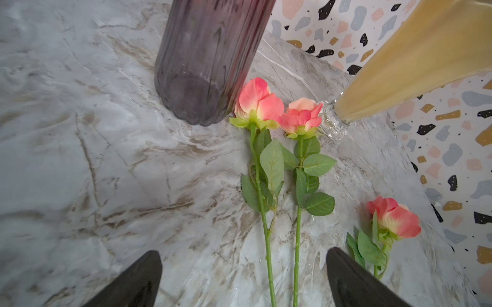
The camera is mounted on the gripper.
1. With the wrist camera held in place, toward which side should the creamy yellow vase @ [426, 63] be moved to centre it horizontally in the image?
Left
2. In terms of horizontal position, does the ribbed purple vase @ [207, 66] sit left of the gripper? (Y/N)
Y
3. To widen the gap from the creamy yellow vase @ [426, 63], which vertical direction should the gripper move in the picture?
Down
